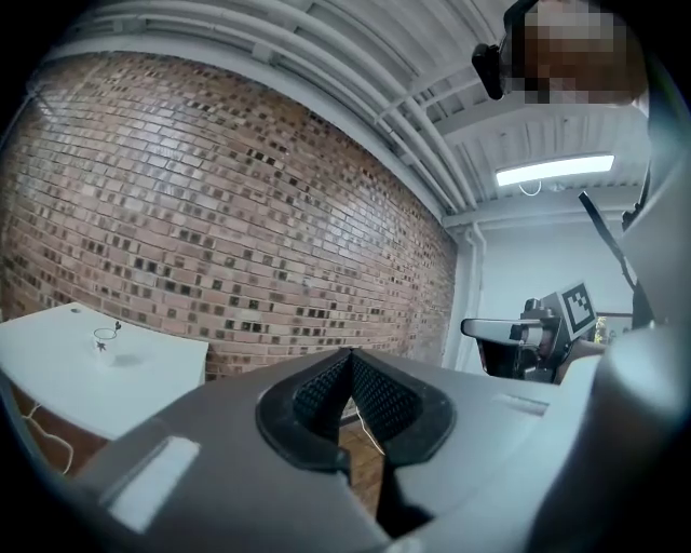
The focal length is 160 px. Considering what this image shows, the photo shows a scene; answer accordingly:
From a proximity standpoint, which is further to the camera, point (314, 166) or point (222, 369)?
point (314, 166)

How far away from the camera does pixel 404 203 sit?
1.540 m

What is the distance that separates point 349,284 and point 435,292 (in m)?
1.446

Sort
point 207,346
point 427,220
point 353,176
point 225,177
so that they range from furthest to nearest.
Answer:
1. point 427,220
2. point 353,176
3. point 225,177
4. point 207,346

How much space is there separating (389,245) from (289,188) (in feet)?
2.984

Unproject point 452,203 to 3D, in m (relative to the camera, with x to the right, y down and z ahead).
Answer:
(1.422, -0.926, 1.874)

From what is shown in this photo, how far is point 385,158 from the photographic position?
1362 millimetres

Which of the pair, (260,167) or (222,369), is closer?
(222,369)

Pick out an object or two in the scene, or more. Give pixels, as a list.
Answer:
- small cup [105, 337]
- table [64, 374]

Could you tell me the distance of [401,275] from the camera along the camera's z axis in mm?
1495

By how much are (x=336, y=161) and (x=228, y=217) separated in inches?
32.20

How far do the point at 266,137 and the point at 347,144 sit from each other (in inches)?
24.93

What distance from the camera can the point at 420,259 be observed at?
1.721 metres

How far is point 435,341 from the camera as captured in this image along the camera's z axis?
6.845 feet

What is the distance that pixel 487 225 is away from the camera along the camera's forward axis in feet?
5.826

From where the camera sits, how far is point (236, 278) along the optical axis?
71.2 cm

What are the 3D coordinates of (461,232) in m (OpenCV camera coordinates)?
(1.797, -0.624, 2.220)

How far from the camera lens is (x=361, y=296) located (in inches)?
46.93
